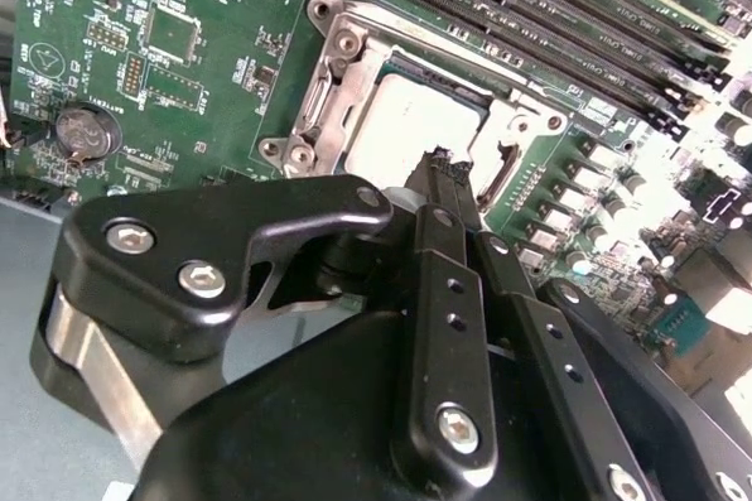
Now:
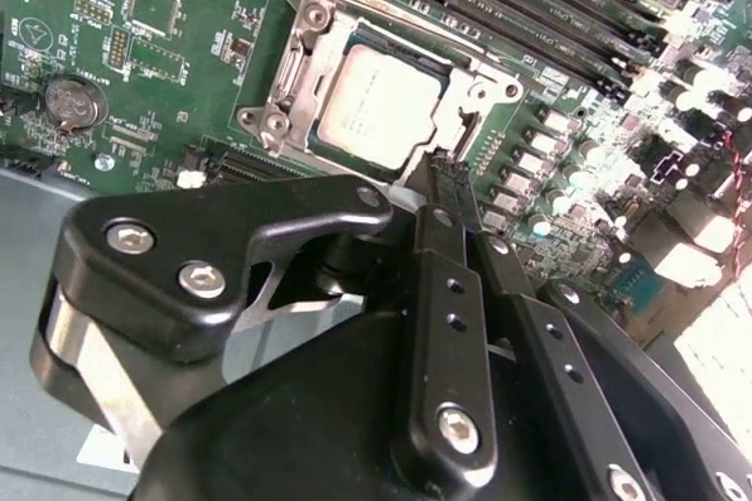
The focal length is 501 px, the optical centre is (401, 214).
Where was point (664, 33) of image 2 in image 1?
[724, 63]
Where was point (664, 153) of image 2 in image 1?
[719, 190]
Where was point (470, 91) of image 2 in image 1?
[510, 123]
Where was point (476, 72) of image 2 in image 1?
[517, 103]
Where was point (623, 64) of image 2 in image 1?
[678, 96]
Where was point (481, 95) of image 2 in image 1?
[522, 127]
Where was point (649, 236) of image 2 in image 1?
[695, 273]
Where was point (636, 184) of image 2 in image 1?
[684, 221]
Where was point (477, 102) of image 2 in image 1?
[517, 135]
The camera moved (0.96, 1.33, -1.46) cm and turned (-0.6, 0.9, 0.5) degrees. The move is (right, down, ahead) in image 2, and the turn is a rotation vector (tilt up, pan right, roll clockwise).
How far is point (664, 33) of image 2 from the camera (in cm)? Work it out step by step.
Match in image 1: (724, 63)
Lens distortion: small
With the camera's turn undone = (724, 63) rotated by (0.6, -0.9, -0.5) degrees = (713, 56)
Parallax in x = 713 - 664 = 49 px
Pixels from centre = 713 - 401 = 312 px
Depth = (focal length * move right - pixels from centre * move ahead) / parallax = (501 * 0.96 - 312 * (-1.46)) / 49 = (480.96 - (-455.52)) / 49 = 936.48 / 49 = 19.1 cm
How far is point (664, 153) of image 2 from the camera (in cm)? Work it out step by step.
Match in image 1: (719, 190)
Lens distortion: small
With the camera's turn undone = (719, 190) rotated by (0.6, -0.9, -0.5) degrees = (708, 182)
Parallax in x = 708 - 664 = 44 px
Pixels from centre = 708 - 401 = 307 px
Depth = (focal length * move right - pixels from centre * move ahead) / parallax = (501 * 0.96 - 307 * (-1.46)) / 44 = (480.96 - (-448.22)) / 44 = 929.18 / 44 = 21.1 cm
